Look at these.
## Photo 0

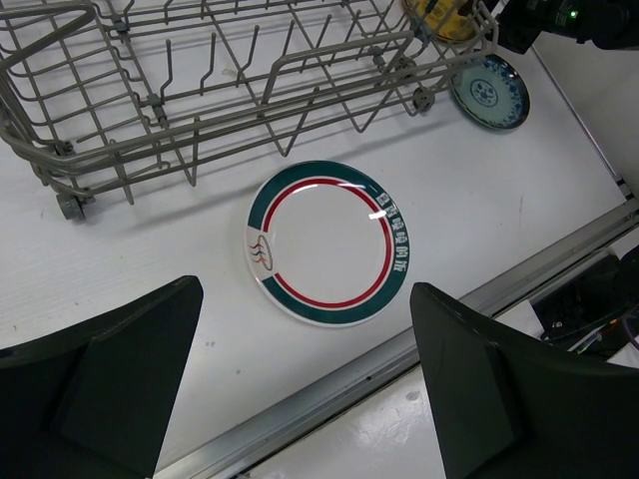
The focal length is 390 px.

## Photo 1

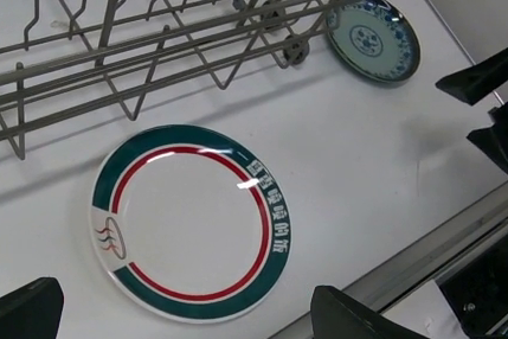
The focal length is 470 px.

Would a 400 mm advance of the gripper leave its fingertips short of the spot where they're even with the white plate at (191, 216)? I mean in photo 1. No.
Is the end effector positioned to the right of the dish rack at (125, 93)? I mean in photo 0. Yes.
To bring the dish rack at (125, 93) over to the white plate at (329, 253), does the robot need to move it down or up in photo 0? Down.
